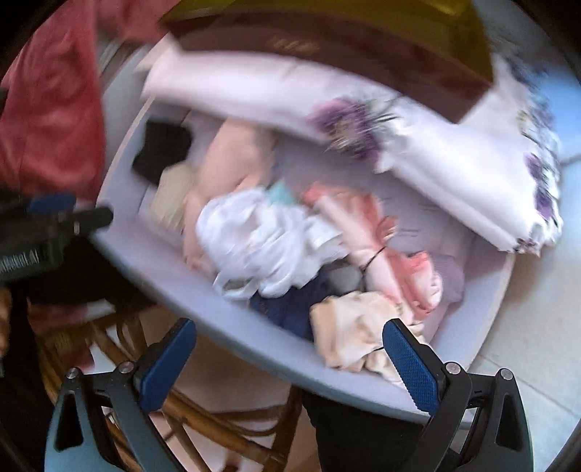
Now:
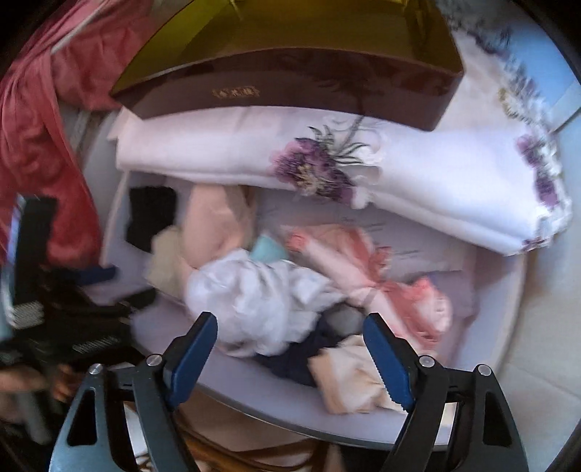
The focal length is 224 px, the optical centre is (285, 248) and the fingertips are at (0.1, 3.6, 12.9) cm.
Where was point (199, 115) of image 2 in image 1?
[248, 57]
